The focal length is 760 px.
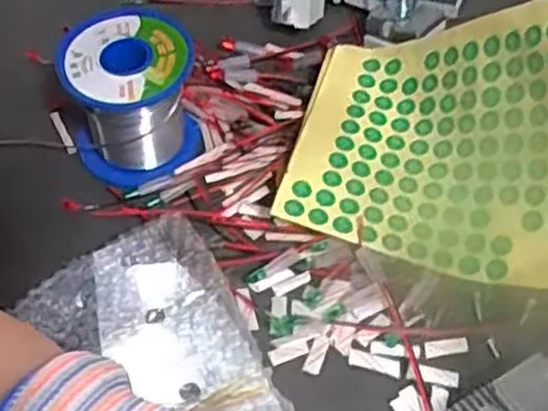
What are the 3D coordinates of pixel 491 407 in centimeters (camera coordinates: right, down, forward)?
(8.7, 8.1, 31.2)

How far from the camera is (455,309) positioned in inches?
13.73

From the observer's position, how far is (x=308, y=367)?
0.33 metres

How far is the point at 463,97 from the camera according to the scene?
0.39m

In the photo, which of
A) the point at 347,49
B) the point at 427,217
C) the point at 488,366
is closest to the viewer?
the point at 488,366

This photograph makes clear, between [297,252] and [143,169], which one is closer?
[297,252]

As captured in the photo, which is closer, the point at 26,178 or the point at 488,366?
the point at 488,366

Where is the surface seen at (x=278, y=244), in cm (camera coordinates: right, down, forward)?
(0.2, 1.9, 37.2)

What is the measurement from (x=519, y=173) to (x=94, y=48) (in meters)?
0.21

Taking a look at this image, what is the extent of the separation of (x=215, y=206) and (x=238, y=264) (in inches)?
1.49

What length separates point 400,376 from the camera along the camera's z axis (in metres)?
0.33

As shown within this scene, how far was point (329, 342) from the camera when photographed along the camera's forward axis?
0.34 metres

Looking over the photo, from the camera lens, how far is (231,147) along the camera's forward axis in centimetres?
40.5

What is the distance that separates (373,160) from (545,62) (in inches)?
3.50

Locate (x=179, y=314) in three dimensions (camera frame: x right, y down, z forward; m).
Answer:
(-0.041, 0.048, 0.327)

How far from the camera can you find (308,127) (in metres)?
0.39

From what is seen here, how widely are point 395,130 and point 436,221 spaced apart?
0.189 ft

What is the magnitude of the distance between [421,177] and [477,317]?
0.253 ft

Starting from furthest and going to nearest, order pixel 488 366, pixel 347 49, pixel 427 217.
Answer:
pixel 347 49 → pixel 427 217 → pixel 488 366

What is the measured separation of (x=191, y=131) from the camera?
0.41m

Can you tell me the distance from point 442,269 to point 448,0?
188mm

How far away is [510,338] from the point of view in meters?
0.34
